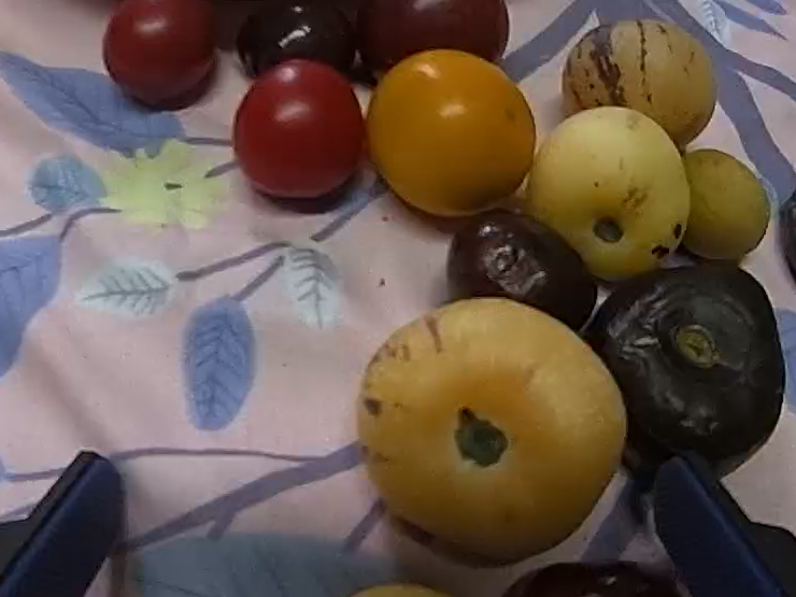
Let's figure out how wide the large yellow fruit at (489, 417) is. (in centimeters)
4.4 cm

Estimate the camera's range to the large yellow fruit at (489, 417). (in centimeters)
10.0 cm

